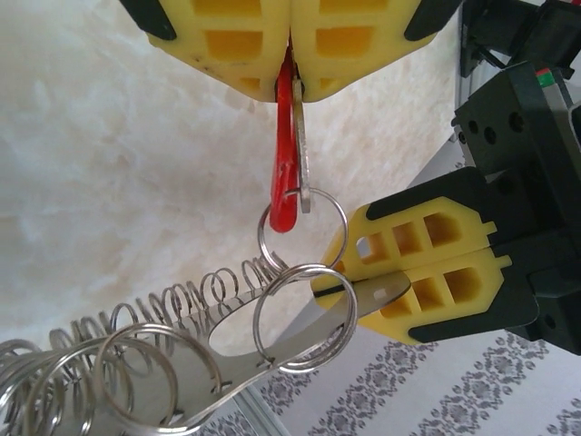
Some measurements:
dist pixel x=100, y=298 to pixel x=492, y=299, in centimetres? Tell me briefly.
Somewhere around 32.4 centimeters.
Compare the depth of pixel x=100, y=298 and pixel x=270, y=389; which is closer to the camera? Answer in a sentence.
Pixel x=100, y=298 is in front.
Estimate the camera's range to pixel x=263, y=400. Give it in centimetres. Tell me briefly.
78.8 centimeters.
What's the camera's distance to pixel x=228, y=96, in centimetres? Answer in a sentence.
The camera is 28.6 centimeters from pixel x=228, y=96.
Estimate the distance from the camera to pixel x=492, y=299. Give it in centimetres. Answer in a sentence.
I'd say 11.2 centimeters.
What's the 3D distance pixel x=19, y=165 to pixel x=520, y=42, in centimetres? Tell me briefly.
Somewhere around 54.3 centimeters.
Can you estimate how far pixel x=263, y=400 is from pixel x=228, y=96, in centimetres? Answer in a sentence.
That's roughly 71.3 centimeters.
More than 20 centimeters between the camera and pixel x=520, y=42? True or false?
True
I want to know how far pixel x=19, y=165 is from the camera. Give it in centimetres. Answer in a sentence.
The depth is 21.1 centimeters.
